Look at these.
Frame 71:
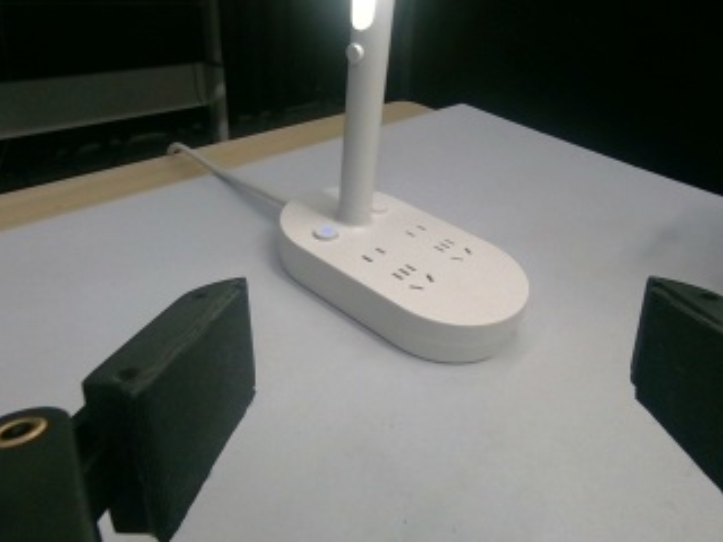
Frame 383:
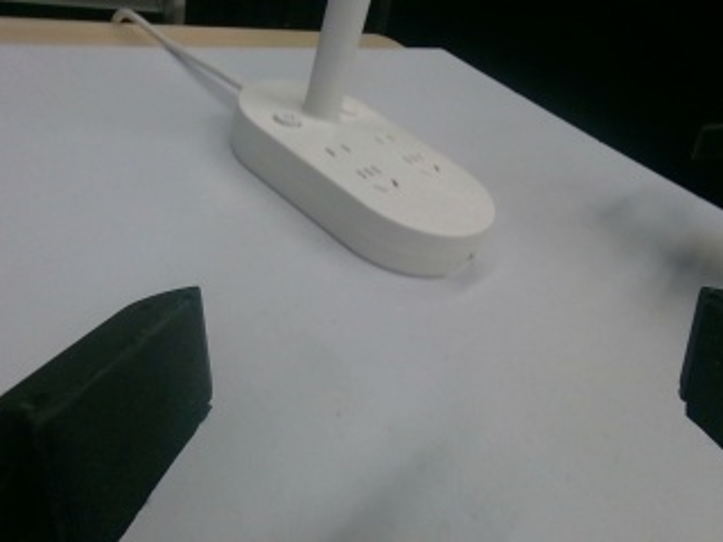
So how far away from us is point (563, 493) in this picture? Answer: 18.7cm
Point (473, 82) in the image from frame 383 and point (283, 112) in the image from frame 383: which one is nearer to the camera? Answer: Point (283, 112) in the image from frame 383
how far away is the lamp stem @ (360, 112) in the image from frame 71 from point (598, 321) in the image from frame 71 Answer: 20.7cm
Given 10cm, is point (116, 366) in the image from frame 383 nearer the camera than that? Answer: Yes
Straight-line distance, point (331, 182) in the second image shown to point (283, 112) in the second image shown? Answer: 7.1cm
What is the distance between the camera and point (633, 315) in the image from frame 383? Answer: 30.2cm
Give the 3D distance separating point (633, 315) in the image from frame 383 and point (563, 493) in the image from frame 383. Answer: 16.0cm
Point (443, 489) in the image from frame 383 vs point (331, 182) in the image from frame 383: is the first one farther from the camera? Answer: No
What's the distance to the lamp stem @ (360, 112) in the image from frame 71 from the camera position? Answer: 28.6cm
